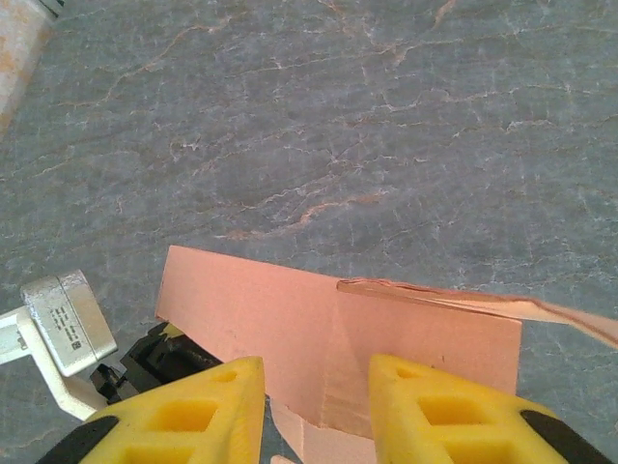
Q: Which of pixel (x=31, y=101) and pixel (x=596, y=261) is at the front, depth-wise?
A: pixel (x=596, y=261)
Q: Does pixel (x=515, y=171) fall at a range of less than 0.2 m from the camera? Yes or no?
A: no
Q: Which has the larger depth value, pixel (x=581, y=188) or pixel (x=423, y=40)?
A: pixel (x=423, y=40)
